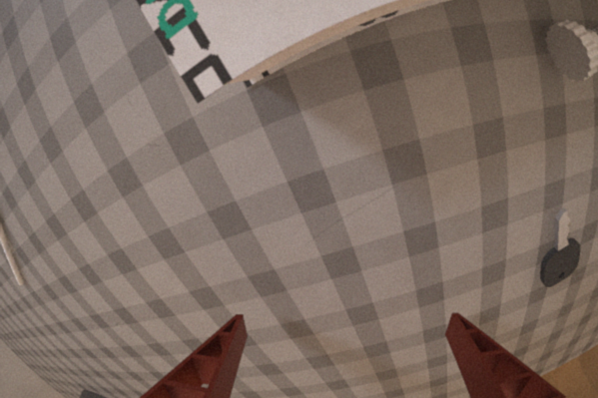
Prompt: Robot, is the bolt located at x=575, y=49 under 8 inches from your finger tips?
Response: Yes

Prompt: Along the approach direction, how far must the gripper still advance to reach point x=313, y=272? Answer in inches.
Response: 0.3 inches

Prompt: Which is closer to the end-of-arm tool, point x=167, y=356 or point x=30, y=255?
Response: Point x=167, y=356

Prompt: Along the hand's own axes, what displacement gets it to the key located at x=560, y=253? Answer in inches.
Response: Right 3.9 inches / up 1.1 inches / forward 0.2 inches

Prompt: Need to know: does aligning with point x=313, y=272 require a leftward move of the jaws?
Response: Yes

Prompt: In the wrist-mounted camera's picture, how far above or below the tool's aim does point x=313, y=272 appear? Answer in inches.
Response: Up 0.8 inches

